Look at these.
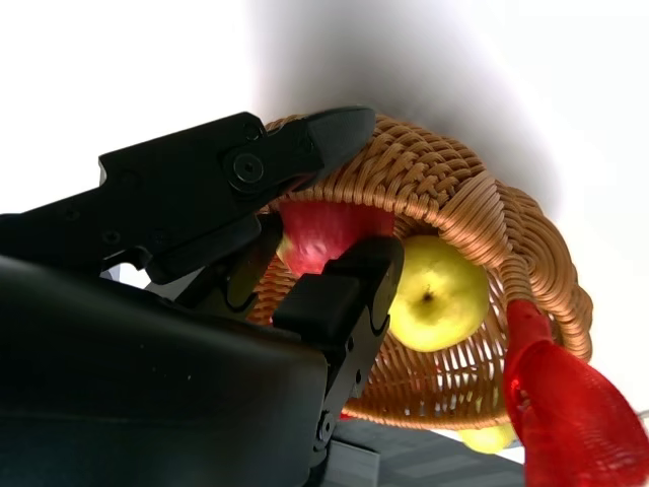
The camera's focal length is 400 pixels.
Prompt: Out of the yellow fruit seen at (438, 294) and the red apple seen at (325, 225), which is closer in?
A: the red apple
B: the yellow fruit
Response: A

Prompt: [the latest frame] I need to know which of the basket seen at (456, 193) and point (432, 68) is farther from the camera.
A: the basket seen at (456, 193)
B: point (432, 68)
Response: B

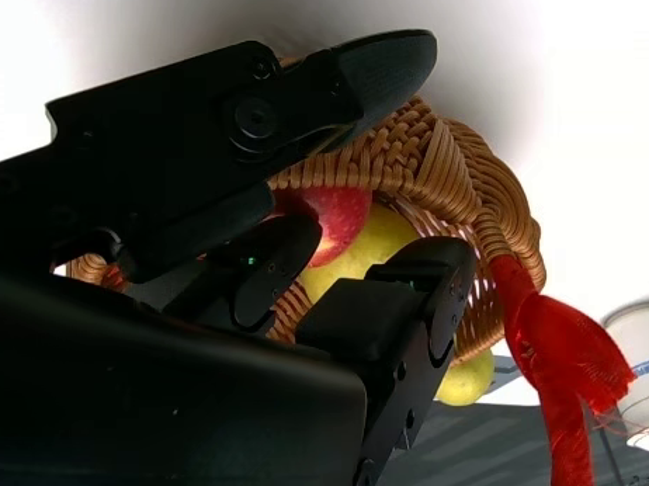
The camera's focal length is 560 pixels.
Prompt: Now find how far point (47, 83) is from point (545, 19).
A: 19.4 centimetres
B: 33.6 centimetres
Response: A

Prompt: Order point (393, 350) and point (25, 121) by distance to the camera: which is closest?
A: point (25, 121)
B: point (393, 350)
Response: B

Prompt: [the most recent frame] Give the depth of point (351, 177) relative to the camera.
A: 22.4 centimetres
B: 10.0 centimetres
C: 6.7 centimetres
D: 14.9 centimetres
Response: D

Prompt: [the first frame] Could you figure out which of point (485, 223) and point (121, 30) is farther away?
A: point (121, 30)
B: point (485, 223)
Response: A

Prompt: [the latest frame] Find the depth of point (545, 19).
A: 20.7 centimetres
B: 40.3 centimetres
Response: A

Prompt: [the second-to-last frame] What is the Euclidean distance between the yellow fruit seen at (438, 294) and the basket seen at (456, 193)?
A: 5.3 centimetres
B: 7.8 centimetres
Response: A

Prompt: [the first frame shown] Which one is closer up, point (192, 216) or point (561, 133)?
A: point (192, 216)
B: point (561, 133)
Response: A

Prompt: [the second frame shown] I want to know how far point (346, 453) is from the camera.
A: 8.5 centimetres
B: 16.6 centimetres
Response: A

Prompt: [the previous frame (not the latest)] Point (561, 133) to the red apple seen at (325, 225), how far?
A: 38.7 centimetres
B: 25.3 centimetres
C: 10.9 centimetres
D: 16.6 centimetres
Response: C

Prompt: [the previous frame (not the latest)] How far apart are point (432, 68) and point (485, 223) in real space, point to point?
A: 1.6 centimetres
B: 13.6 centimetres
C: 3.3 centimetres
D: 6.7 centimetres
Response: D

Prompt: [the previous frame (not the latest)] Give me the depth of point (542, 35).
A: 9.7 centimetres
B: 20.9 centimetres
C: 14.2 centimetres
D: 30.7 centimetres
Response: C

